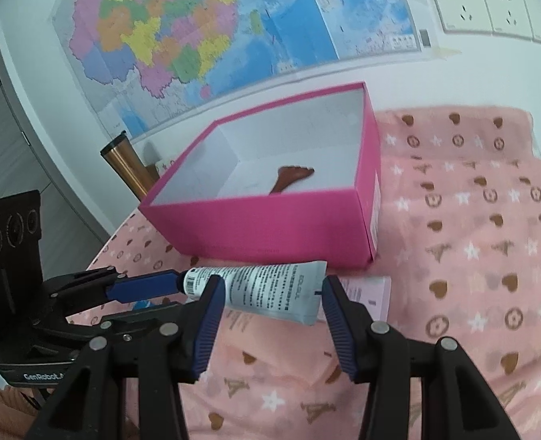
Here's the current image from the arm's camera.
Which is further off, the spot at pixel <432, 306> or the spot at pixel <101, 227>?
the spot at pixel <101, 227>
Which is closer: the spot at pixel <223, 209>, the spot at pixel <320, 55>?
the spot at pixel <223, 209>
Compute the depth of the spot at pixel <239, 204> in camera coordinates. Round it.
22 cm
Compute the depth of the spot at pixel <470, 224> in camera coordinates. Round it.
20 cm
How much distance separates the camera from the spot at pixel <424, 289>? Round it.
18 cm
